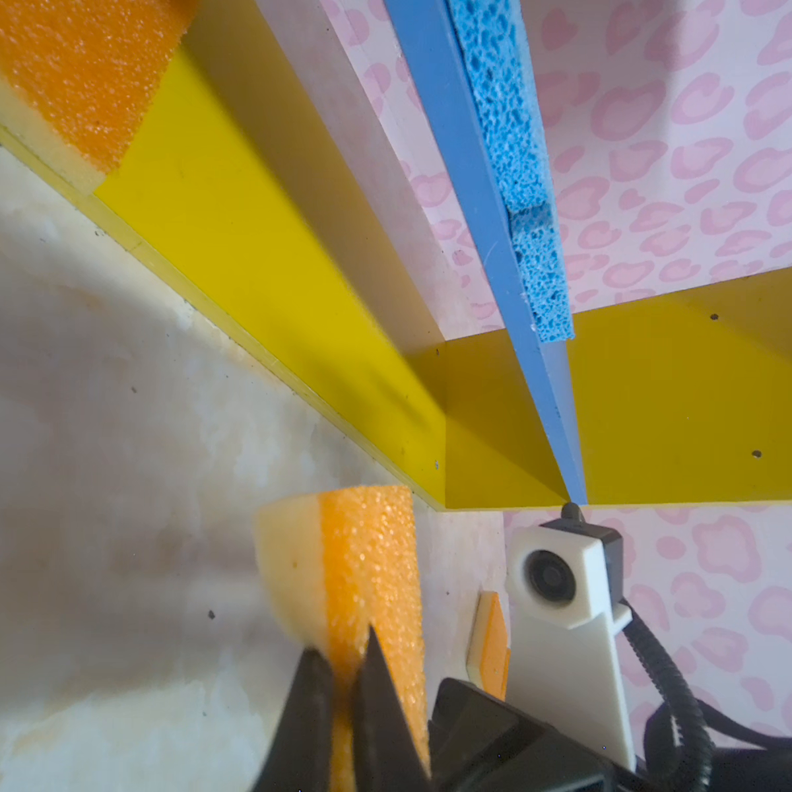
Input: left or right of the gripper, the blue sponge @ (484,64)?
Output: Looks like right.
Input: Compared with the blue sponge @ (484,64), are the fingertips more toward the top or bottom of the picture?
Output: The fingertips are closer to the bottom edge than the blue sponge @ (484,64).
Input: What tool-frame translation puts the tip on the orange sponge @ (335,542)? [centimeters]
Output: Move the gripper 0.0 cm to the right, 2.6 cm up and 0.3 cm forward.
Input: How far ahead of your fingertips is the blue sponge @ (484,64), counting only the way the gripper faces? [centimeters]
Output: I'd say 8.2 cm.
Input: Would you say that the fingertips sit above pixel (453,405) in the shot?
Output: No.
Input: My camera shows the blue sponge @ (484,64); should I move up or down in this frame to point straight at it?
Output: Needs to go up.
